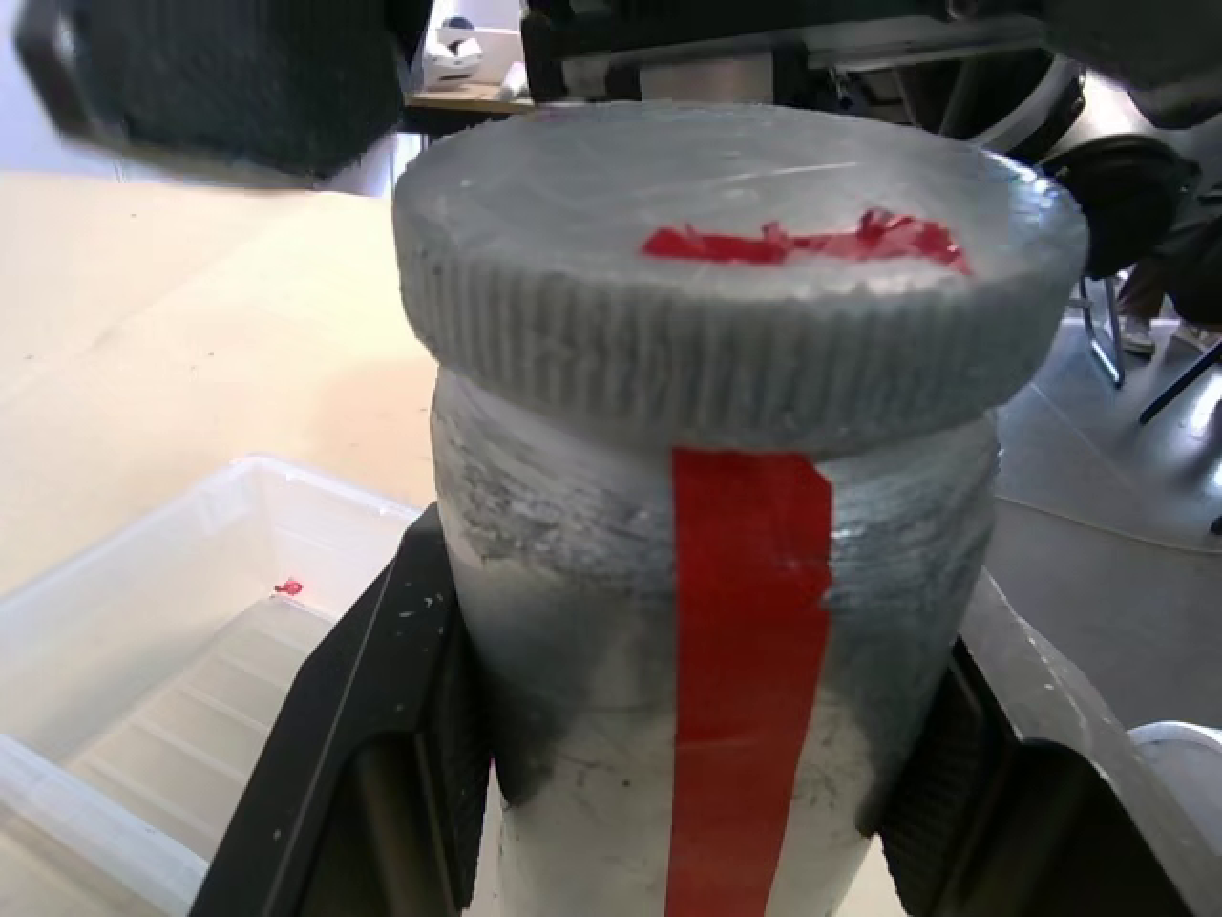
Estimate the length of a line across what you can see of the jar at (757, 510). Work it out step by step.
Real size ~ 4.4 cm
Edges: (440, 510), (991, 510)
Size in pixels = 991 - 440 = 551 px
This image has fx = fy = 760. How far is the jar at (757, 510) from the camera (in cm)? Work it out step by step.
Distance from the camera = focal length * real size / size in pixels = 760 * 4.4 / 551 = 6.1 cm
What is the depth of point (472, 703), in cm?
6.9
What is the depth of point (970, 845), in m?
0.061
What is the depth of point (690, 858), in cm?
6.5
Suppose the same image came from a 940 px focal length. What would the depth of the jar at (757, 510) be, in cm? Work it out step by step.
Distance from the camera = focal length * real size / size in pixels = 940 * 4.4 / 551 = 7.5 cm
